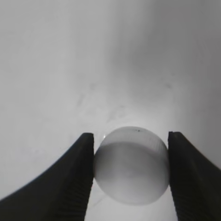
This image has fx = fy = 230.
Give me the range from the camera to the cap at (131,165). Give it in cm. Roughly is fine. Use a full sentence.

In camera coordinates, the cap at (131,165) has a depth of 11 cm.

teleop here, will the cap at (131,165) fit between the pads at 5.1 cm open?

yep

